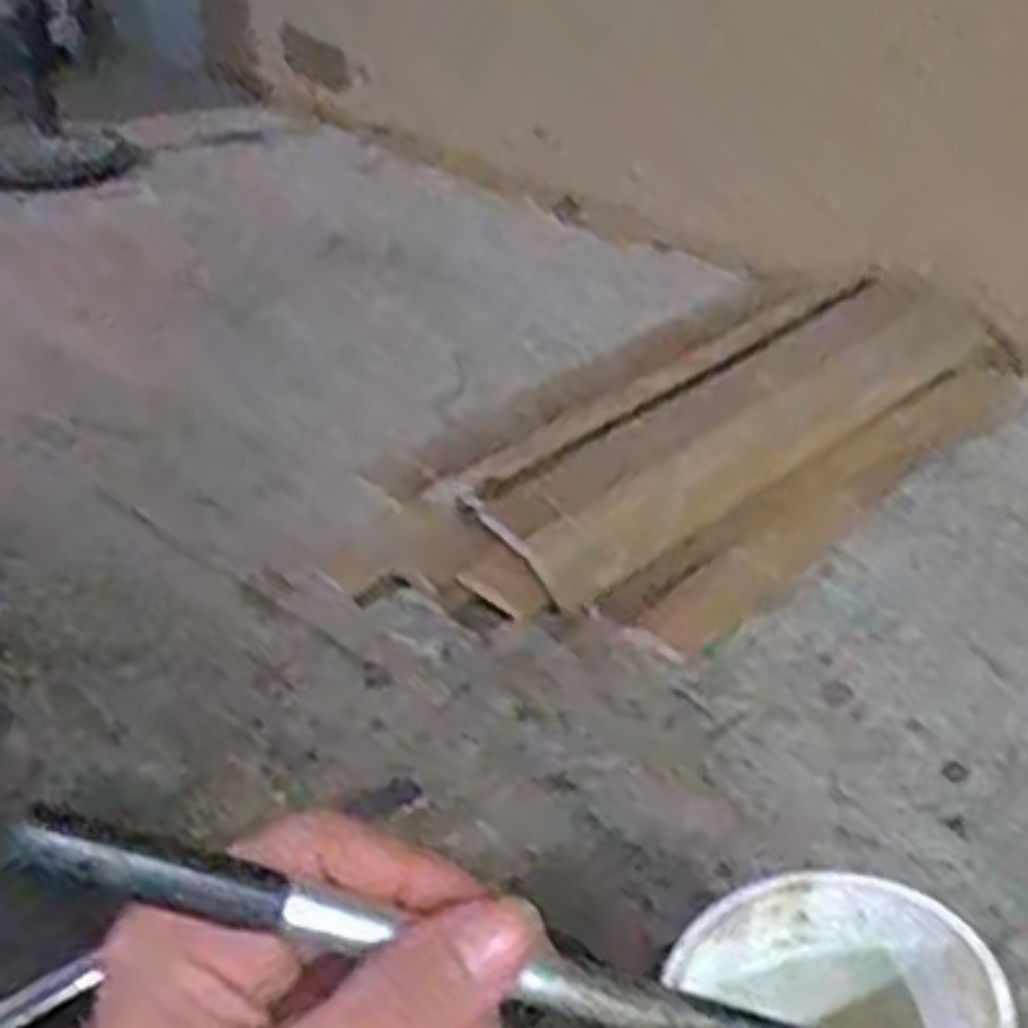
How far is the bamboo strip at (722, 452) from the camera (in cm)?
80.7
